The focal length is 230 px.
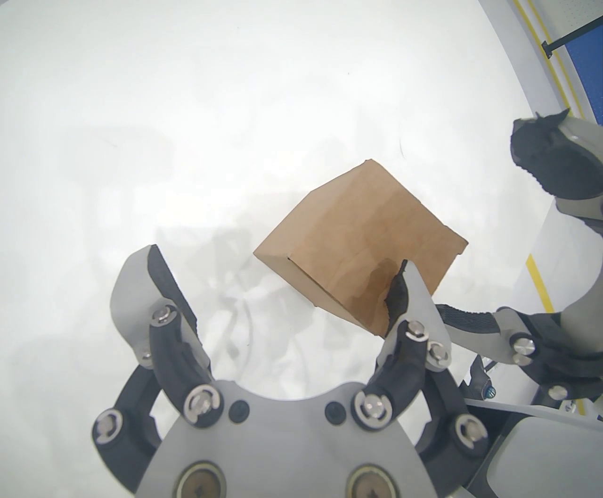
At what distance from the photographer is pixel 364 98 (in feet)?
0.752

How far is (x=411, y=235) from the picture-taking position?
0.134m

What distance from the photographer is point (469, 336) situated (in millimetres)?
117

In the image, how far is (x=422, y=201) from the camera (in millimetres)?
262

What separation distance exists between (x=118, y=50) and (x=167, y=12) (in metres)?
0.051

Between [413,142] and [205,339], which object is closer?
[205,339]

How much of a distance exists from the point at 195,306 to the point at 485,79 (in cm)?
50.4

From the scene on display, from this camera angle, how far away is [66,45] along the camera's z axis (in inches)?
5.37

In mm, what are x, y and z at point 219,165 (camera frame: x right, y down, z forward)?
(-55, -69, 178)

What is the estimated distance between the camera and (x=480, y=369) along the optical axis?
26.65 inches

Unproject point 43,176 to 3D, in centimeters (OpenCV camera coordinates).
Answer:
(-16.2, -5.1, 13.7)

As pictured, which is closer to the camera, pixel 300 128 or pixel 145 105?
pixel 145 105

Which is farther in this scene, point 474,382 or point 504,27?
point 474,382

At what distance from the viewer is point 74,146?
143 millimetres

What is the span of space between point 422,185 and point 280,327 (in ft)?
0.752

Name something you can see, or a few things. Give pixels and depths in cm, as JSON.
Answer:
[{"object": "brown carton", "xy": [362, 250], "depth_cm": 12.4}]

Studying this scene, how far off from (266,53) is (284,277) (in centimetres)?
19.6

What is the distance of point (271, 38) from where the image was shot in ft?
0.627
